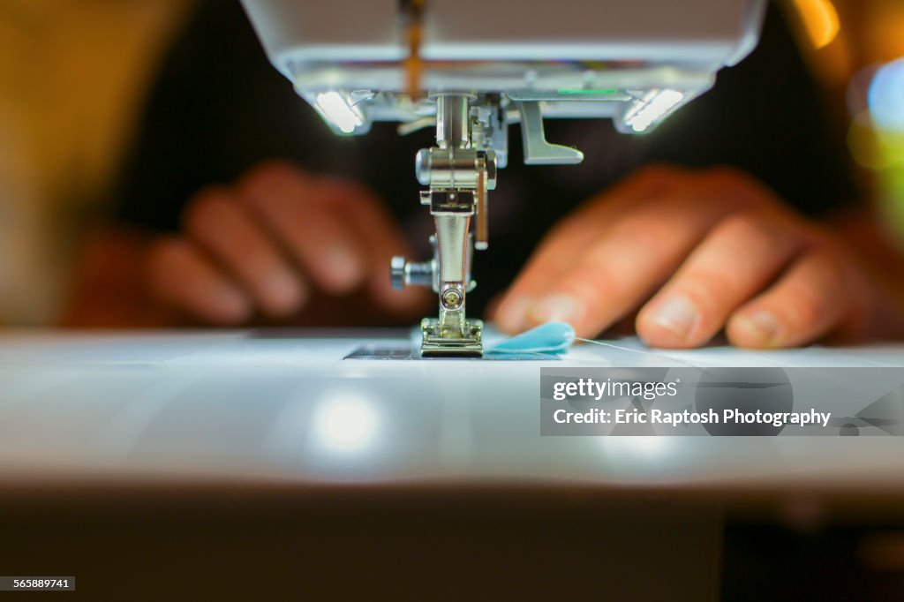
Find the depth of the presser foot at (451, 343).
A. 0.537 m
B. 0.166 m
C. 0.363 m
D. 0.246 m
D. 0.246 m
Camera distance of the metal machine part at (452, 224)?
A. 0.062 m
B. 0.121 m
C. 0.238 m
C. 0.238 m
